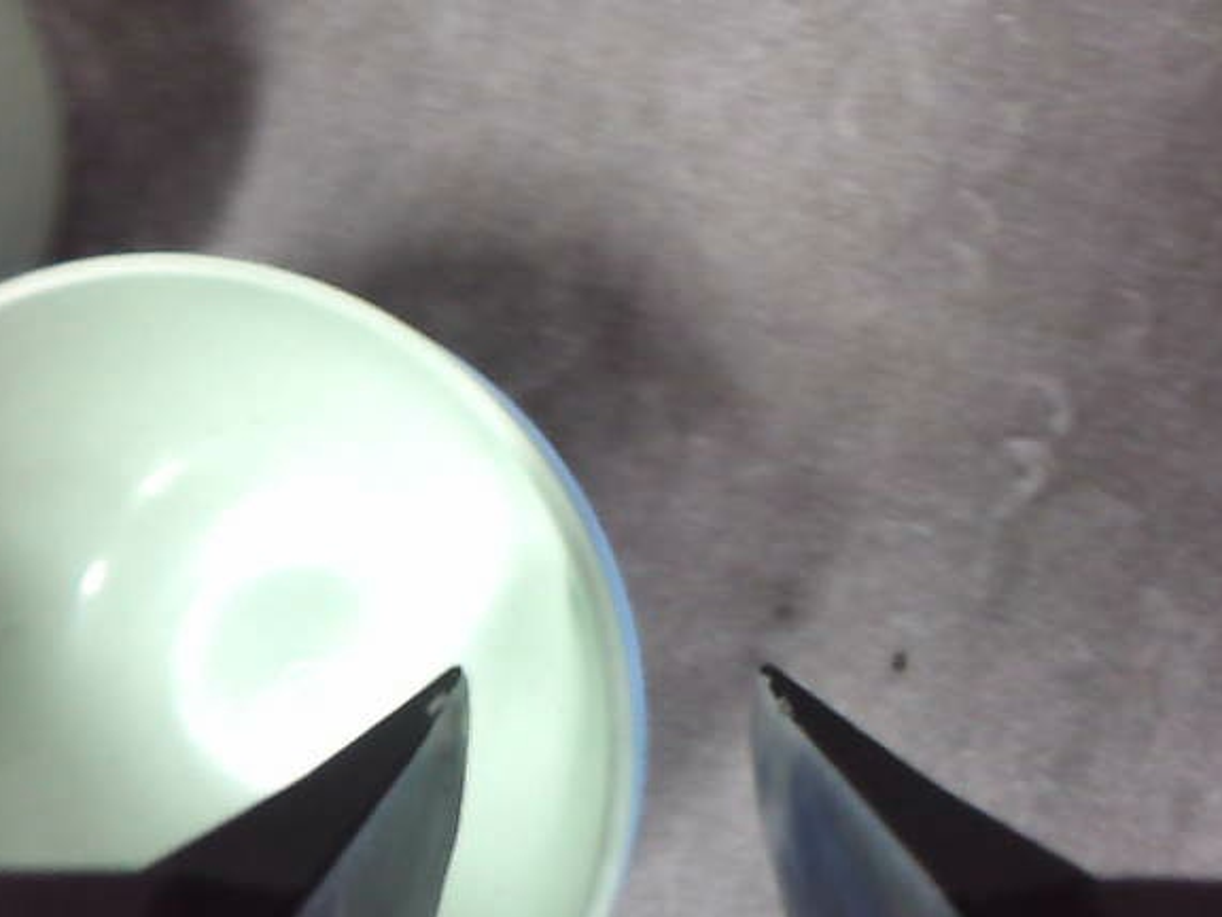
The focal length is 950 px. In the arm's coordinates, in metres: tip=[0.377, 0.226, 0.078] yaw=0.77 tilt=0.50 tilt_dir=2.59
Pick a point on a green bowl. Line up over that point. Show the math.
Green bowl: at (230, 510)
Where the gripper would land: (620, 685)
Offset right in the picture ≈ -0.083 m
Offset up in the picture ≈ 0.031 m
Picture right, in the arm's axes = (cos(yaw), sin(yaw)) = (cos(0.77), sin(0.77)) = (0.718, 0.696)
Picture up, in the arm's axes = (-sin(yaw), cos(yaw)) = (-0.696, 0.718)
Move = offset right · picture right + offset up · picture up = -0.083 · (0.718, 0.696) + 0.031 · (-0.696, 0.718) = (-0.081, -0.036) m
Target = tip + move = (0.377, 0.226) + (-0.081, -0.036) = (0.296, 0.190) m
Length of the move = √((-0.081)² + (-0.036)²) = 0.089 m
Lined up to begin with (within 0.02 m)? 0.089 ≥ 0.02, so no
